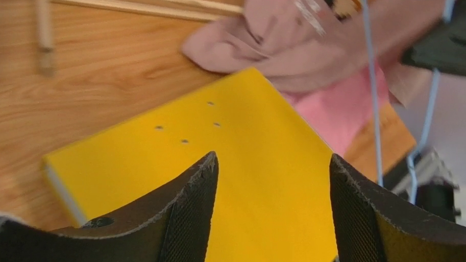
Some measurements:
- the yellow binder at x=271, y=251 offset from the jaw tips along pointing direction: 4.3 centimetres
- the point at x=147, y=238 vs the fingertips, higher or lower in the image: lower
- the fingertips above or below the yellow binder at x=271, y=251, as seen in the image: above
